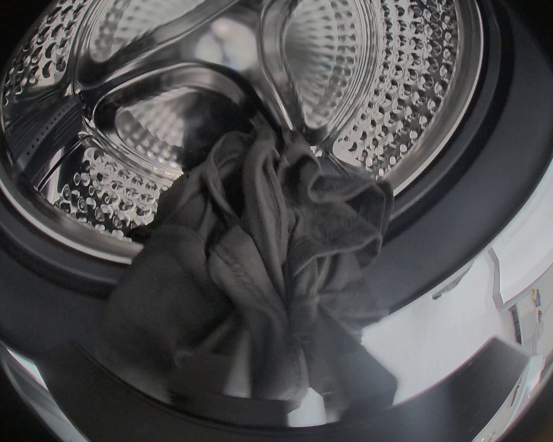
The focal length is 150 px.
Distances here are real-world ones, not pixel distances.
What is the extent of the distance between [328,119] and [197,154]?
0.26 metres

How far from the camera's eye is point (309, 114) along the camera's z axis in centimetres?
25.1

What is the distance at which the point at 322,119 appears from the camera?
0.870ft

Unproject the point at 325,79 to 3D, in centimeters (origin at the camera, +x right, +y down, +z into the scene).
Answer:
(8.5, -25.0, 20.4)

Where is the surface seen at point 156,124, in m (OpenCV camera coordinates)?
(-0.198, -0.157, 0.188)

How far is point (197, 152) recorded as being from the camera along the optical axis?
0.25m

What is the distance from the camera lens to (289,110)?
232 mm

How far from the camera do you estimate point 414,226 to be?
3.62 inches

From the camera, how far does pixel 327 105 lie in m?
0.24

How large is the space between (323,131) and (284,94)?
0.12 metres

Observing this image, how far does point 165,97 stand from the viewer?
0.16 m

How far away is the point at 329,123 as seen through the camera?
0.890 ft

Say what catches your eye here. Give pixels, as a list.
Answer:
- dark garment (262, 258)
- drum (381, 80)
- door seal (506, 169)
